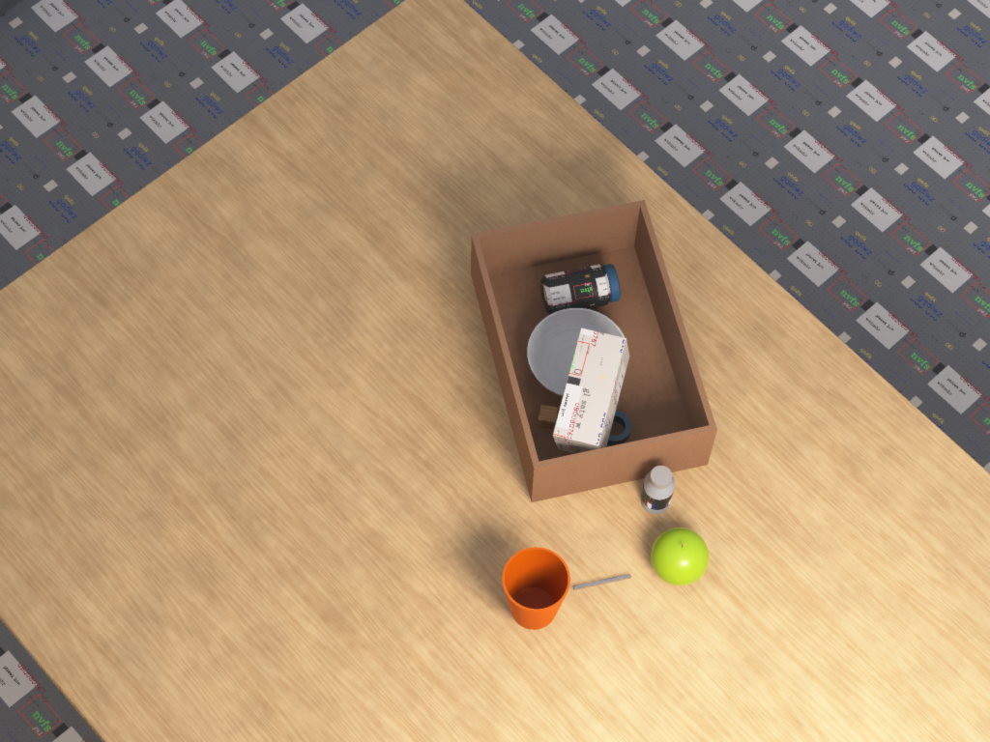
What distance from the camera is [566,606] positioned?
8.757 feet

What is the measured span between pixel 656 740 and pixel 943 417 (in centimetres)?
127.2

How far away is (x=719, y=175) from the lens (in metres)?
3.851

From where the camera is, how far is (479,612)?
8.739ft

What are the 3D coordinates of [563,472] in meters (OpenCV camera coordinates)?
(0.094, 0.141, 2.668)

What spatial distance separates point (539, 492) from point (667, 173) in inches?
51.33

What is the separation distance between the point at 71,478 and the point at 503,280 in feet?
2.280

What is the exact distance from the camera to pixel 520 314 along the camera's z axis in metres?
2.869

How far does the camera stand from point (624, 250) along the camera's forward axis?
2.920m

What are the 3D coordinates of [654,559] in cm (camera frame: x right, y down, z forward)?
(21.8, 25.9, 265.1)

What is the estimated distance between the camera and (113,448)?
9.075 ft

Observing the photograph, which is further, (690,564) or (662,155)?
(662,155)

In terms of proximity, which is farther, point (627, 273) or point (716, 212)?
point (716, 212)

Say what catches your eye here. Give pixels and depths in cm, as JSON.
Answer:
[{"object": "cup", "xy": [536, 585], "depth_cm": 267.3}, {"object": "bottle", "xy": [657, 490], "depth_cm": 267.1}]

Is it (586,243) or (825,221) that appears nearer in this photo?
(586,243)

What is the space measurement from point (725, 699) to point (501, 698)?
30.3 cm

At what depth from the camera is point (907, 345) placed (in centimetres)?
368.6

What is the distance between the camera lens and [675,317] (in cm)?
273.8
